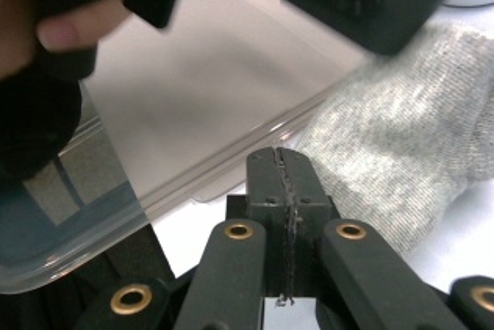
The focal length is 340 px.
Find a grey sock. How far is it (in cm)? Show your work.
Pixel: (418, 141)
Edges: (371, 66), (473, 185)
Apparent size = √((473 - 371)² + (185 - 66)²) = 157 px
True size ≈ 4.6 cm
Depth = focal length × true size / apparent size = 340 × 4.6 / 157 = 10.0 cm
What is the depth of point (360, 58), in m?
0.167
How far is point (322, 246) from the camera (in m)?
0.067
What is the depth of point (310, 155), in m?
0.096
